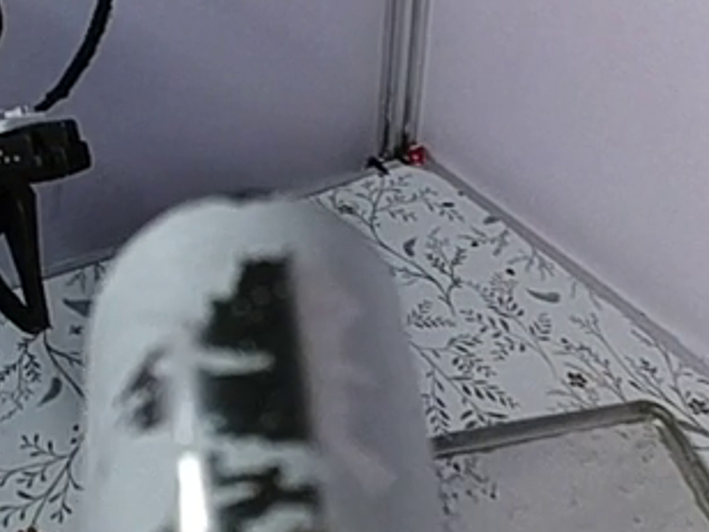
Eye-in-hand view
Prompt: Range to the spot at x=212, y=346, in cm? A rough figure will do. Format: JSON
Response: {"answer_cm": 8}

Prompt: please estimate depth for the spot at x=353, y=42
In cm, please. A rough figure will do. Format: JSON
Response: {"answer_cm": 74}

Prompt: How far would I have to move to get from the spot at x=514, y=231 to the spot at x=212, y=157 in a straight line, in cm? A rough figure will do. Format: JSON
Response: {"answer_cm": 28}

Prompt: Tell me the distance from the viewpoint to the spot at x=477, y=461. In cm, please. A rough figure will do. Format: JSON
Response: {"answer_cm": 48}

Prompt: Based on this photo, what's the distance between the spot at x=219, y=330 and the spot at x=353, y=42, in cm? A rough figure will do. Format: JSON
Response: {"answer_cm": 69}

